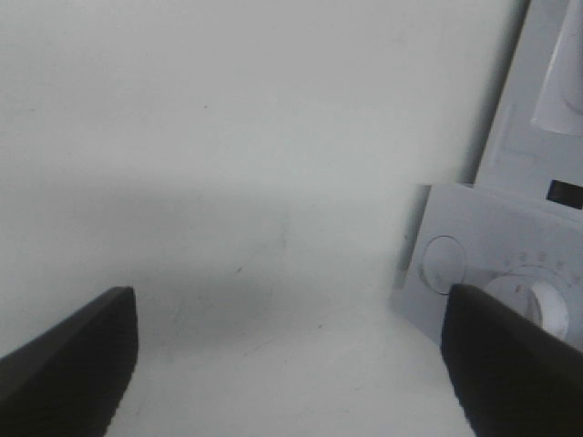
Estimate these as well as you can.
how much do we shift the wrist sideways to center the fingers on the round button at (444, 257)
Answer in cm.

9.7cm right.

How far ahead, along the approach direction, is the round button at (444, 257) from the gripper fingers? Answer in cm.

Around 14.7cm.

